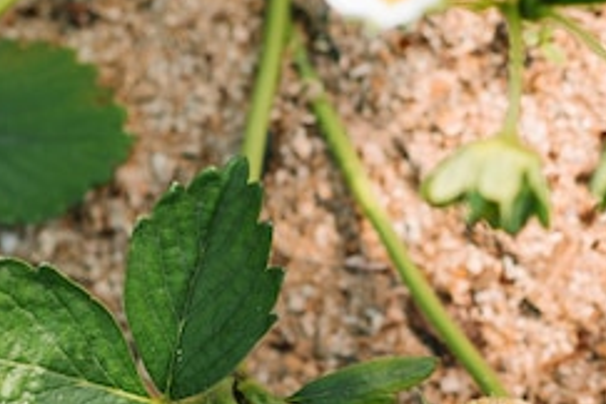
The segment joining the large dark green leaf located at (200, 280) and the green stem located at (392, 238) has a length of 5 centimetres.
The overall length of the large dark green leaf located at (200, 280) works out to 4 centimetres.
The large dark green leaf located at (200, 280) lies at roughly 42 centimetres from the camera.
